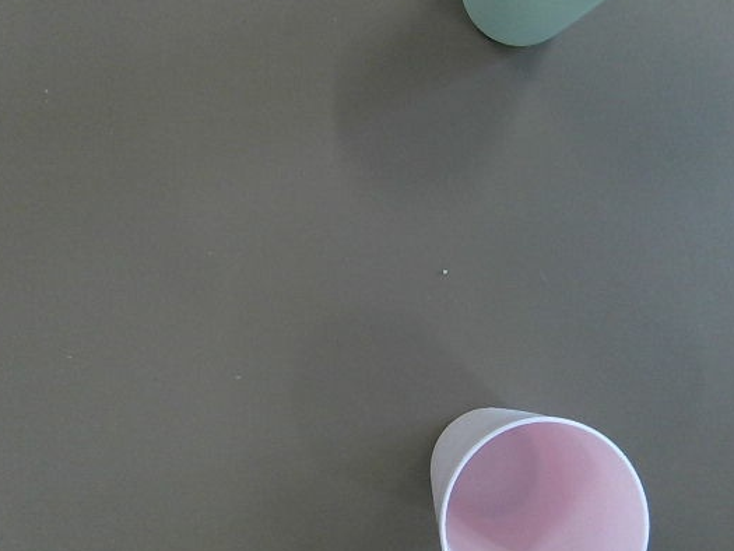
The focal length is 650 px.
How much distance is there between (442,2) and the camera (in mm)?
318

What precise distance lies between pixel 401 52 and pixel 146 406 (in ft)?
0.68

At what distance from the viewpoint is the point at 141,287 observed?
0.30m

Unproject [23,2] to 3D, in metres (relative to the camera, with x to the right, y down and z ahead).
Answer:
(-0.160, -0.128, 0.306)

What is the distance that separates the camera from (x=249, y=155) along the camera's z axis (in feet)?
1.02

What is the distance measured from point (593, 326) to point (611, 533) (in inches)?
4.05

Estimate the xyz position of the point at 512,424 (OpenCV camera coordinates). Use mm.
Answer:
(52, 53, 230)

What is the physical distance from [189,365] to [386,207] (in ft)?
0.39

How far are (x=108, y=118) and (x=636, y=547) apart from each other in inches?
11.30

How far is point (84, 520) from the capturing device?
299 millimetres

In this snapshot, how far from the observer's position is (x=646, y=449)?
1.038 ft

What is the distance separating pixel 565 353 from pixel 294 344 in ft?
0.43

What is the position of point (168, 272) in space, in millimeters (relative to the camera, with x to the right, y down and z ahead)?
(-92, -2, 305)

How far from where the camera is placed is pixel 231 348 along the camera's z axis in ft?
1.00

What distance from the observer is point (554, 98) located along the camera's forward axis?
32.0 cm

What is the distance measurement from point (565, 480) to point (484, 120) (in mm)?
172

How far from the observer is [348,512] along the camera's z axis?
30.7cm

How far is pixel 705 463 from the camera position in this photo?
1.043 feet
